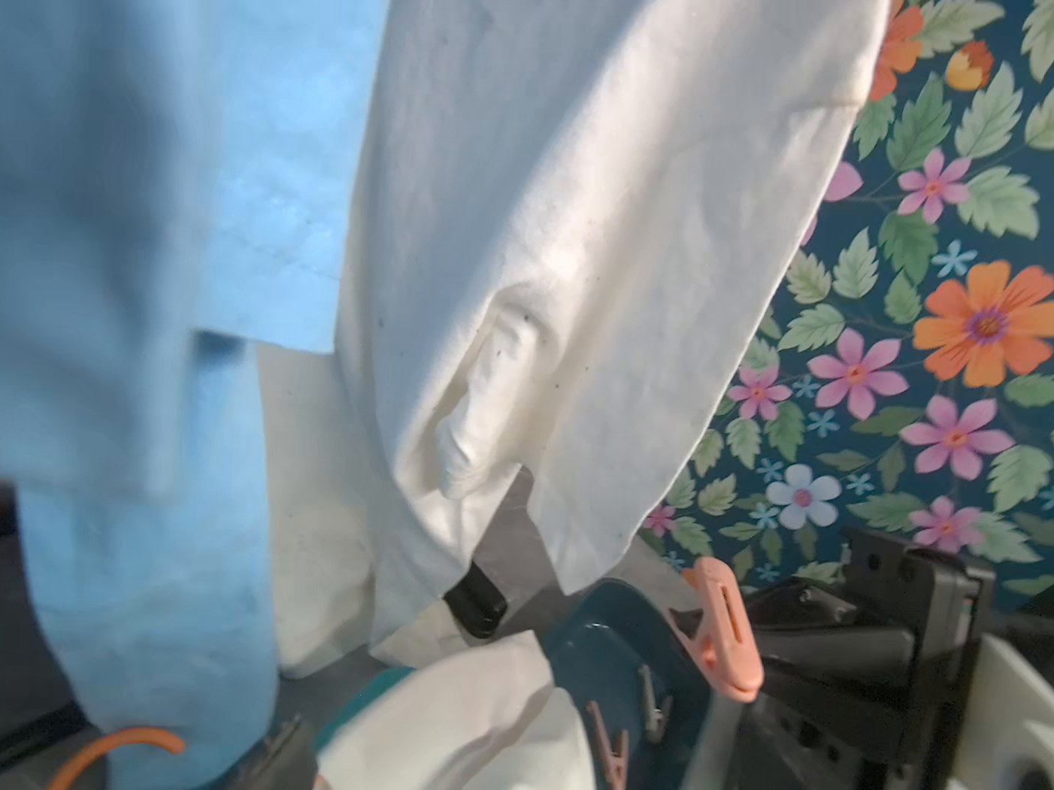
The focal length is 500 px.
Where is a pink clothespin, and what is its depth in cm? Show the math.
Pixel: (721, 649)
Endpoints: (681, 642), (748, 622)
Span in pixels = √((748 − 681)² + (642 − 622)²) = 70 px
Real span ≈ 2.7 cm
Distance from the camera = focal length × real span ÷ span in pixels = 500 × 2.7 ÷ 70 = 19.3 cm
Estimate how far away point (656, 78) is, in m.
0.17
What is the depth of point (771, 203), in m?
0.17
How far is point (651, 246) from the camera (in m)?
0.20
